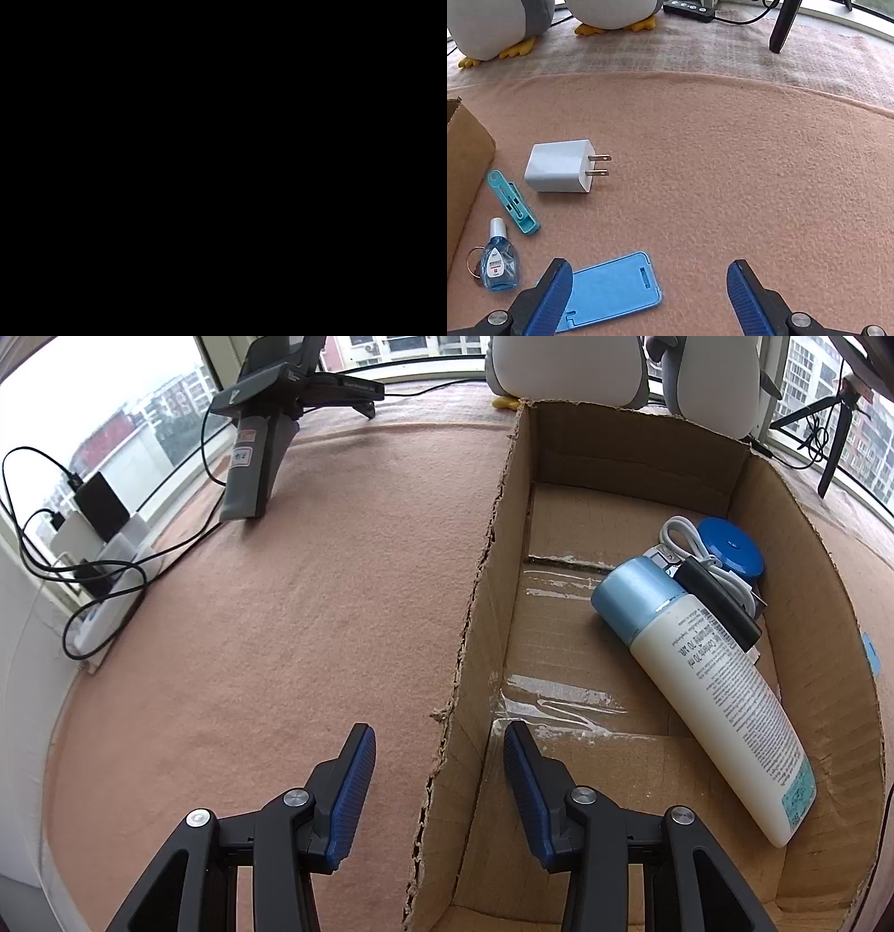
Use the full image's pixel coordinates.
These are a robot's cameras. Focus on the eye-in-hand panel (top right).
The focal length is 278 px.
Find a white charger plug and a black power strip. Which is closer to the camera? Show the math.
White charger plug: at (562, 168), depth ≈ 19.3 cm
Black power strip: at (690, 10), depth ≈ 30.5 cm
Comparison: 19.3 < 30.5
Closer: white charger plug
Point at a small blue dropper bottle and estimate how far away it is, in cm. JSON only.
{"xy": [498, 263], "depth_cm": 16.9}
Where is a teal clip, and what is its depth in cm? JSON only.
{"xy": [513, 202], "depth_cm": 19.1}
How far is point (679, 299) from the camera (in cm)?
16.2
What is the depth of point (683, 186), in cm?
19.9
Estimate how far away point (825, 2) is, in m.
0.303
